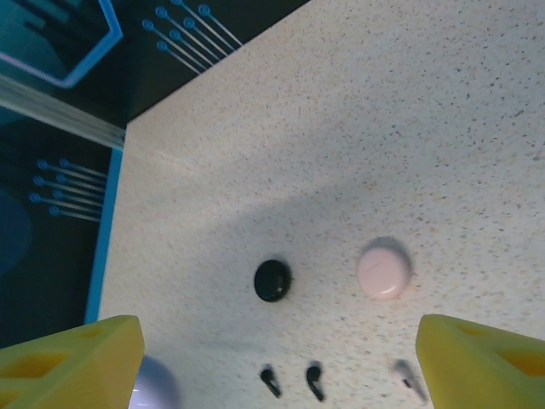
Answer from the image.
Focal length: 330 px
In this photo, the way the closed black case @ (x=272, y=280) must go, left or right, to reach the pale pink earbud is right.
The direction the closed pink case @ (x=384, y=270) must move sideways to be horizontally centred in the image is left.
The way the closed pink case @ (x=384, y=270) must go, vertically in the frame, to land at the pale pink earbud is down.
